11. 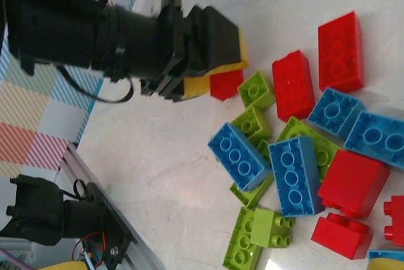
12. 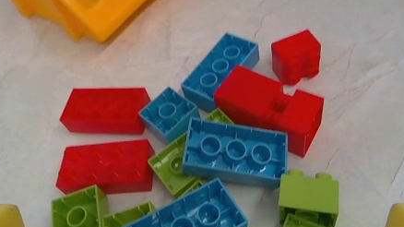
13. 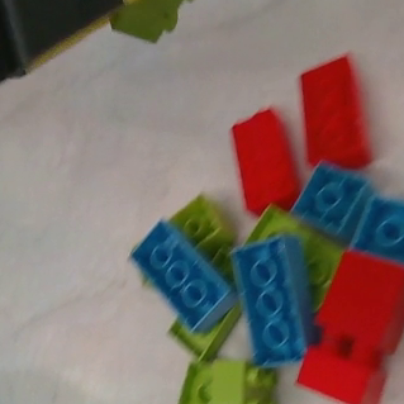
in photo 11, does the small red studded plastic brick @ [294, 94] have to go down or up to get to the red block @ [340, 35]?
up
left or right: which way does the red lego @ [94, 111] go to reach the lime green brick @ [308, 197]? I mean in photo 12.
right
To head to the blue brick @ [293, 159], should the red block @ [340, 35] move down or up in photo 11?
down
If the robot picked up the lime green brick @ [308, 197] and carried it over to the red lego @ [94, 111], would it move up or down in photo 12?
up
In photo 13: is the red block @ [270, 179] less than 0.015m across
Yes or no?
No
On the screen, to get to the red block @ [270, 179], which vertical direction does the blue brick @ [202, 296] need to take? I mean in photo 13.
up
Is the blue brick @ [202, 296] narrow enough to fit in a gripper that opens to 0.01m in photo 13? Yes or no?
No
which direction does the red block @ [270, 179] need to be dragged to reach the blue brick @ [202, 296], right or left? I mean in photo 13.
left
